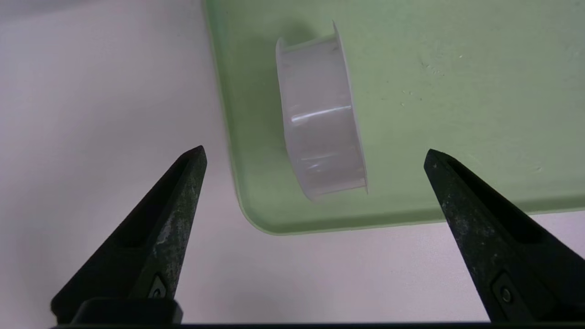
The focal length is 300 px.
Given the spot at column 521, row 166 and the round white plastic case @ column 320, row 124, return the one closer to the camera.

The round white plastic case @ column 320, row 124.

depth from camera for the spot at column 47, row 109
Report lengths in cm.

26.9 cm.

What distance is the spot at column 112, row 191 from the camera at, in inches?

10.9 in.

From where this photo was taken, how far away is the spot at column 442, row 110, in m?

0.226 m.

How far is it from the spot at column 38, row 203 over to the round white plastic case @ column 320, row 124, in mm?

309 mm.

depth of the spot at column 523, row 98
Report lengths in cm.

21.8 cm.

